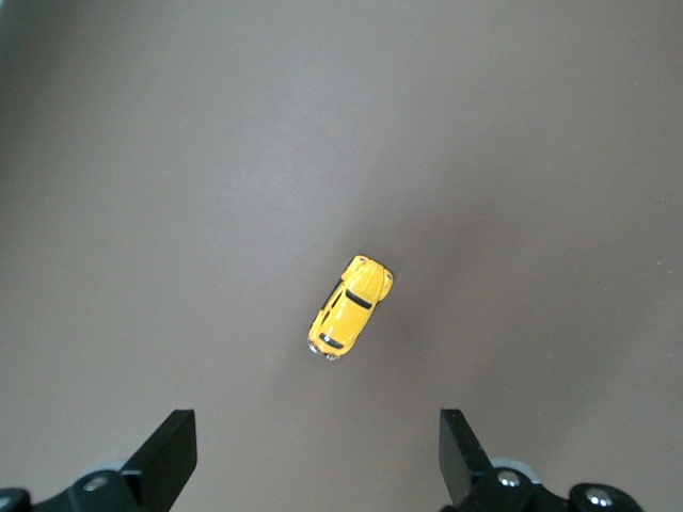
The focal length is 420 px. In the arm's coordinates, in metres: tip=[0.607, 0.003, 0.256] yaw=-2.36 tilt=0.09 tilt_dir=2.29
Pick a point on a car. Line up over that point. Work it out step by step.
Car: at (350, 306)
Going straight down, the gripper lands at: (336, 275)
Offset right in the image ≈ 0.014 m
Offset up in the image ≈ -0.024 m
Image right, in the arm's axes = (cos(yaw), sin(yaw)) = (cos(-2.36), sin(-2.36)) = (-0.710, -0.704)
Image up, in the arm's axes = (-sin(yaw), cos(yaw)) = (0.704, -0.710)
Move = offset right · image right + offset up · image up = 0.014 · (-0.710, -0.704) + (-0.024) · (0.704, -0.710) = (-0.027, 0.007) m
Goal = tip + move = (0.607, 0.003) + (-0.027, 0.007) = (0.580, 0.010) m
Distance to move = √((-0.027)² + 0.007²) = 0.028 m
Lined up to begin with (within 0.02 m)? 0.028 ≥ 0.02, so no
